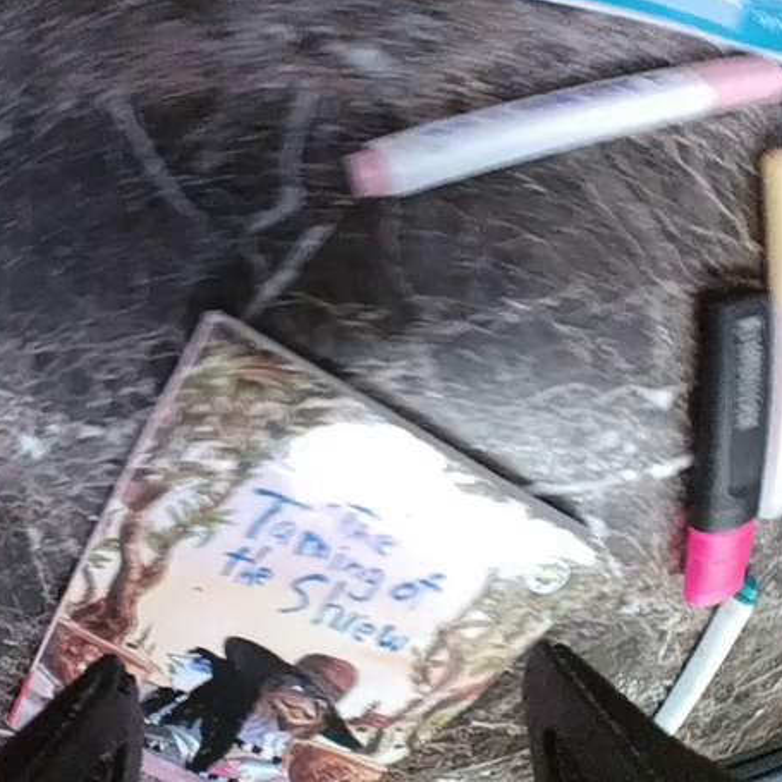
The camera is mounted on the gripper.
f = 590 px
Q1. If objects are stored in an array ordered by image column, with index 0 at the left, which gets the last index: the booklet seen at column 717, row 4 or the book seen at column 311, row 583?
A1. the booklet

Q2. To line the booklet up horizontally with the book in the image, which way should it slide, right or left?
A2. left

